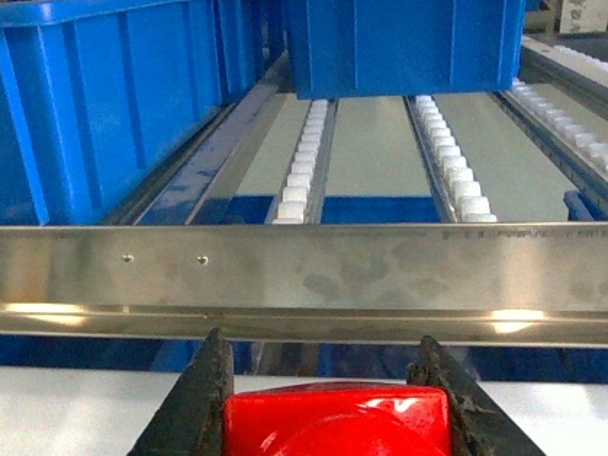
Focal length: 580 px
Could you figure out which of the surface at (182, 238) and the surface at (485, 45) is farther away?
the surface at (485, 45)
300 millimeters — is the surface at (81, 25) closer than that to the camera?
no
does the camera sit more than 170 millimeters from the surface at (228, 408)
no
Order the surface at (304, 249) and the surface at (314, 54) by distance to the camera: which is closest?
the surface at (304, 249)
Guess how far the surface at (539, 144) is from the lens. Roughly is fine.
approx. 724 millimeters
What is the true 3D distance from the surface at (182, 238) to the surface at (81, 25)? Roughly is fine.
approx. 171 millimeters
